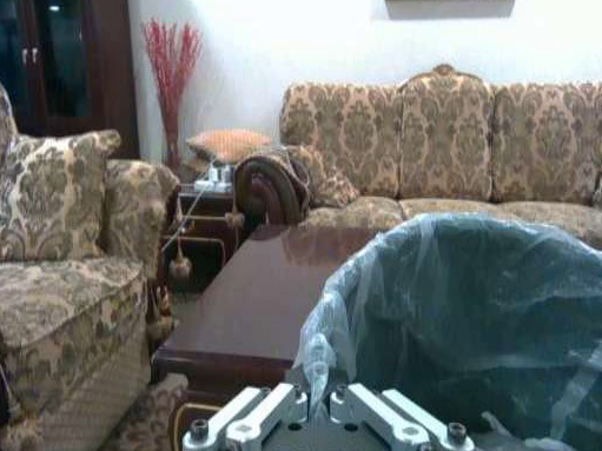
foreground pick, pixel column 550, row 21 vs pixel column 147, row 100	pixel column 550, row 21
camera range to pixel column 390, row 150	2.38 meters
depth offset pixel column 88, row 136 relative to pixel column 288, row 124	-1.04 meters
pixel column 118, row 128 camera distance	2.70 meters
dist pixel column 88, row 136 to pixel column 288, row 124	1.28 meters
